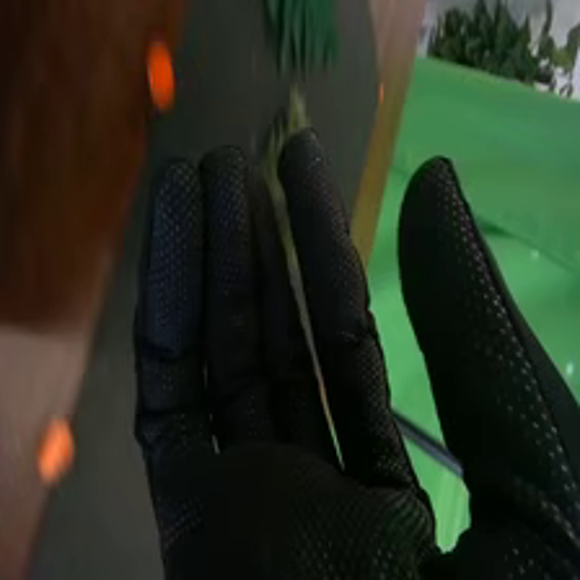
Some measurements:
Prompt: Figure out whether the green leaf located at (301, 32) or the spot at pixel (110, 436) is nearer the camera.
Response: The spot at pixel (110, 436)

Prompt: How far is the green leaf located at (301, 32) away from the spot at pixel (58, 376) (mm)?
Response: 204 mm

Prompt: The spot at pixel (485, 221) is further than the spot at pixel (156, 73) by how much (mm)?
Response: 1048 mm

